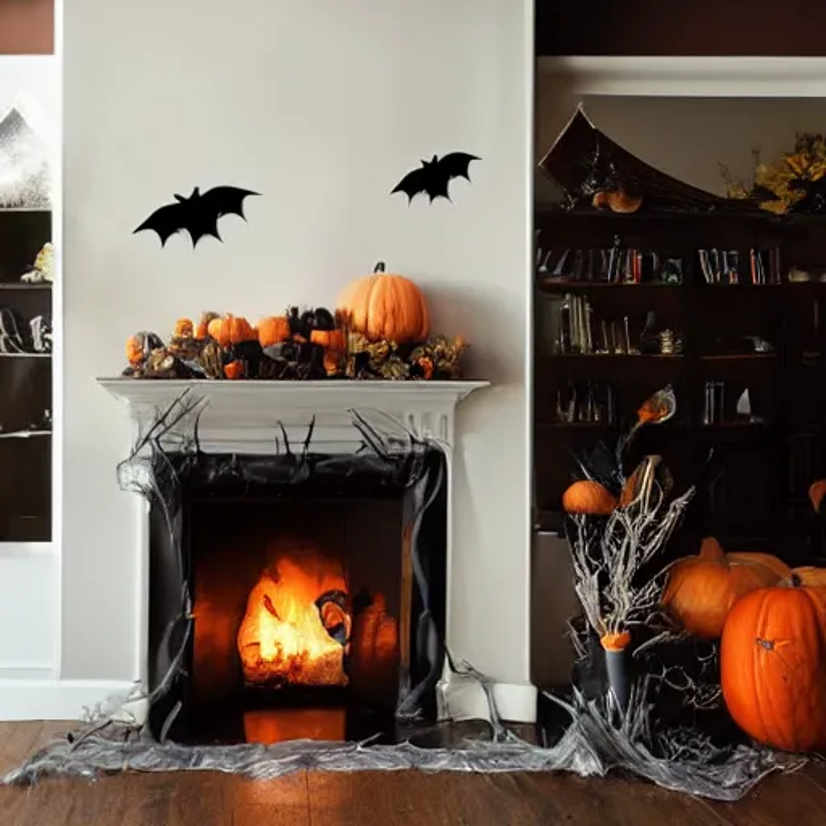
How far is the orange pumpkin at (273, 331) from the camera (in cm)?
321.9
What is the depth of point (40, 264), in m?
3.682
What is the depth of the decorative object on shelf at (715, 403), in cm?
356.6
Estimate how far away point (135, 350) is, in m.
3.211
